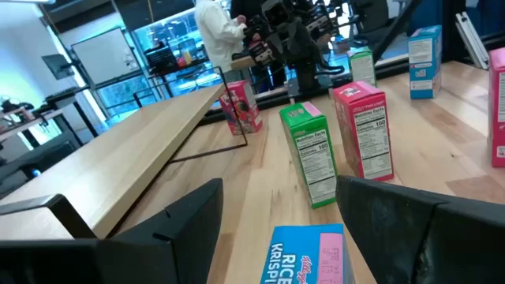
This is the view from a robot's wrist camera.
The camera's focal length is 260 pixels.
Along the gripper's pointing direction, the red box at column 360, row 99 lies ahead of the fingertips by 20.4 centimetres.
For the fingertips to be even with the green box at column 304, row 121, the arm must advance 19.2 centimetres.
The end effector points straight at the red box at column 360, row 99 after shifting 11.3 centimetres to the right and 0.4 centimetres up.
